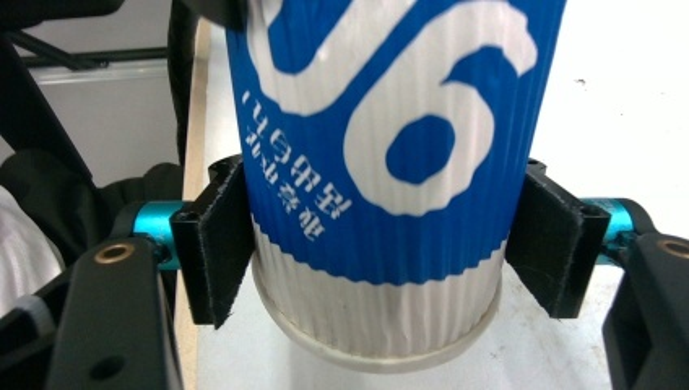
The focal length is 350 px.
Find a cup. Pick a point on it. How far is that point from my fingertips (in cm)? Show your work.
Where the fingertips would meet: at (372, 215), depth ≈ 11.2 cm
Cup: at (389, 88), depth ≈ 5.6 cm
Ahead = object depth − fingertip depth = 5.6 − 11.2 = -5.6 cm
Right of the fingertips ≈ -0.2 cm
Down from the fingertips ≈ -2.3 cm
Straight-line distance = √(ahead² + right² + down²) = √((-5.6)² + (-0.2)² + (-2.3)²) = 6.1 cm
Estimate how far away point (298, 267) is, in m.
0.079
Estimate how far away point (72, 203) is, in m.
0.271
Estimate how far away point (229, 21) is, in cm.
6.1
